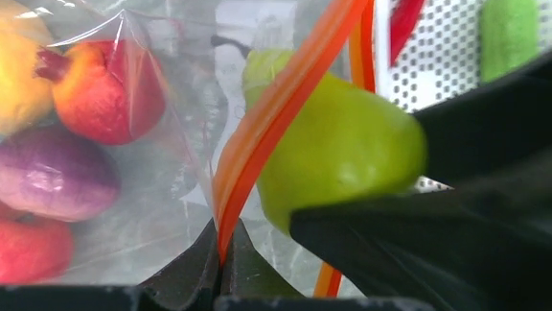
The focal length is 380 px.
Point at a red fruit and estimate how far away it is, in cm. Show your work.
Position in the image: (107, 85)
Opposite edges: (95, 41), (107, 144)
Apparent size = sqrt((107 - 95)^2 + (144 - 41)^2) = 104 px
Physical size: about 6.8 cm
Distance from the camera = focal length * physical size / apparent size = 380 * 6.8 / 104 = 24.8 cm
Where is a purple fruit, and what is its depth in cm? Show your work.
Position in the image: (48, 172)
Opposite edges: (45, 216), (64, 130)
Apparent size = sqrt((64 - 45)^2 + (216 - 130)^2) = 88 px
Physical size: about 5.5 cm
Distance from the camera = focal length * physical size / apparent size = 380 * 5.5 / 88 = 23.8 cm
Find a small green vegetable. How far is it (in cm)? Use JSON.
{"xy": [510, 11], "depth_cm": 34.8}
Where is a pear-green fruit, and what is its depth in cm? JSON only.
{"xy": [351, 146], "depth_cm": 13.6}
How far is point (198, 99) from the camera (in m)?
0.31
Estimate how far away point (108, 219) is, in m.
0.30
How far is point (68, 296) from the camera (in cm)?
3.3
